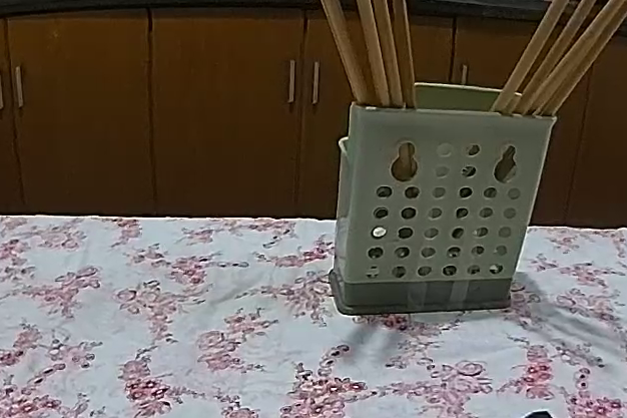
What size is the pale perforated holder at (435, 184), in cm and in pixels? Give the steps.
True size ~ 15.7 cm
Opposite edges: (435, 311), (450, 86)
Apparent size = sqrt((450 - 435)**2 + (311 - 86)**2) = 225 px
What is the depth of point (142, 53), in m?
1.487
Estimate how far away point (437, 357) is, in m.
0.373
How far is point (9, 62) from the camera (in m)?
1.489
